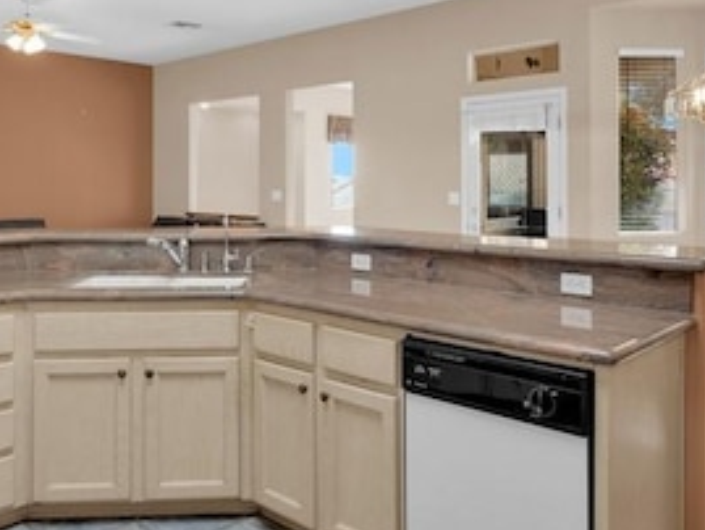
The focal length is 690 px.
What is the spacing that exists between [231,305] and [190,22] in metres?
5.02

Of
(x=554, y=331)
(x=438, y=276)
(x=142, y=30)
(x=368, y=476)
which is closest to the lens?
(x=554, y=331)

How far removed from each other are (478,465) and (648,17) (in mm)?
4395

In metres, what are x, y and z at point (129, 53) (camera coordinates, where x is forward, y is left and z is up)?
(8.47, 2.81, 2.71)

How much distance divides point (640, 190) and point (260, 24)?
406cm

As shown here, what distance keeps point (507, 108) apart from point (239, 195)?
4953 millimetres

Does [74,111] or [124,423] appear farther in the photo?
[74,111]

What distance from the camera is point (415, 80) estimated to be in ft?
20.4

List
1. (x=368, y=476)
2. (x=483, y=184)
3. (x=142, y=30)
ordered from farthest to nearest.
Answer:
(x=142, y=30) → (x=483, y=184) → (x=368, y=476)

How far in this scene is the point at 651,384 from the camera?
1.97 metres

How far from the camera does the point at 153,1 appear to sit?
19.7 ft

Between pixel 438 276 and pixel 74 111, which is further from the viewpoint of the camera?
pixel 74 111

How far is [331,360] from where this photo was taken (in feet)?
7.87

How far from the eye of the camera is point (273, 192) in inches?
308

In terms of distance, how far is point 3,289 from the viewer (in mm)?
2731

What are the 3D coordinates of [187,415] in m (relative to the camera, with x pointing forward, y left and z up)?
(2.73, 0.63, -0.55)

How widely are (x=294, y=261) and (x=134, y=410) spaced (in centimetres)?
99

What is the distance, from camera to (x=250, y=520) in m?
2.81

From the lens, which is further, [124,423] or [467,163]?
[467,163]

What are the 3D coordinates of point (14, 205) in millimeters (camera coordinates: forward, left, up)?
(8297, 4047, 758)

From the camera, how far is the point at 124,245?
335cm

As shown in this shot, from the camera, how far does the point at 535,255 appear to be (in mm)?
2450

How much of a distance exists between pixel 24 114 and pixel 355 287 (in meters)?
6.98
